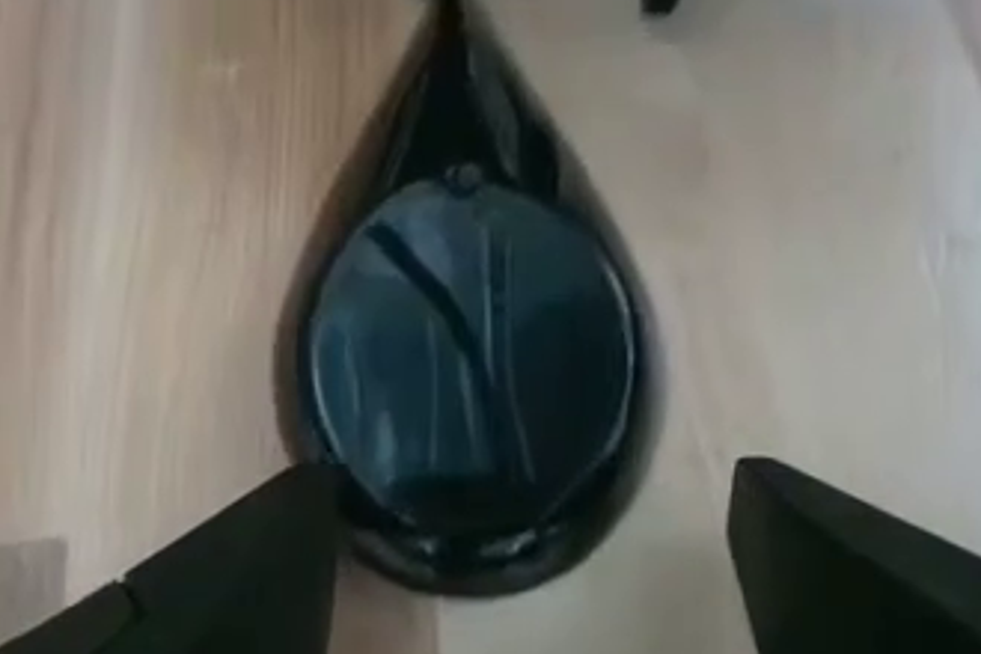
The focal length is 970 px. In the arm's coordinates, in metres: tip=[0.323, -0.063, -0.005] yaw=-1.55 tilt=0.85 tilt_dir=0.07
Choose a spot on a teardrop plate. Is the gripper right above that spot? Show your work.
Teardrop plate: pixel (468, 349)
Spot straight below the gripper: (541, 510)
Gap right in the image ≈ -0.008 m
Gap up in the image ≈ 0.016 m
Image right, in the arm's axes = (cos(yaw), sin(yaw)) = (cos(-1.55), sin(-1.55)) = (0.021, -1.000)
Image up, in the arm's axes = (-sin(yaw), cos(yaw)) = (1.000, 0.021)
Move = gap right × image right + gap up × image up = -0.008 × (0.021, -1.000) + 0.016 × (1.000, 0.021) = (0.016, 0.008) m
Target = tip + move = (0.323, -0.063) + (0.016, 0.008) = (0.339, -0.055) m
Length of the move = √(0.016² + 0.008²) = 0.018 m
Lined up (within 0.02 m)? 0.018 < 0.02, so yes
